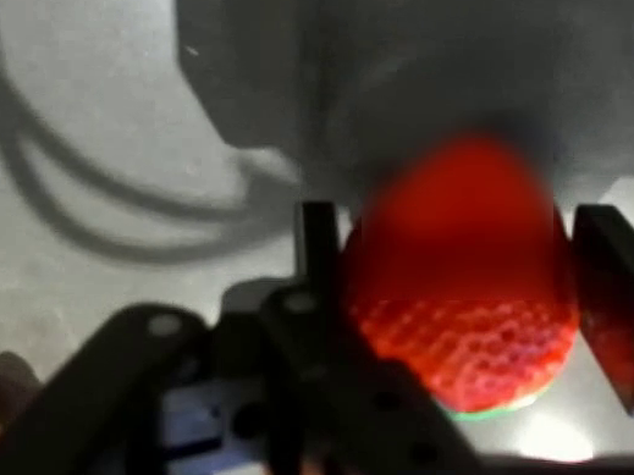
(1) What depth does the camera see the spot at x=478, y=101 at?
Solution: 0.185 meters
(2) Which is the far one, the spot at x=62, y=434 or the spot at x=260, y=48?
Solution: The spot at x=260, y=48
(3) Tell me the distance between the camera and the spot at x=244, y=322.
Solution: 0.130 meters
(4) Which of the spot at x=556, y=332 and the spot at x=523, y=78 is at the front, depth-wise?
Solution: The spot at x=556, y=332
